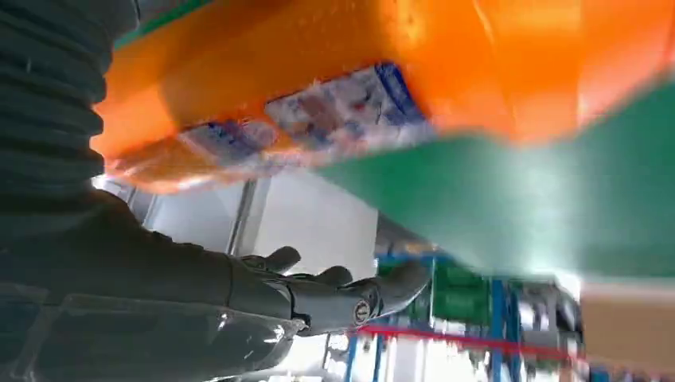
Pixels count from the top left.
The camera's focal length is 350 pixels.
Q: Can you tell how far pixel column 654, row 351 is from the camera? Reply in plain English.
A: Pixel column 654, row 351 appears at a camera distance of 536 mm.
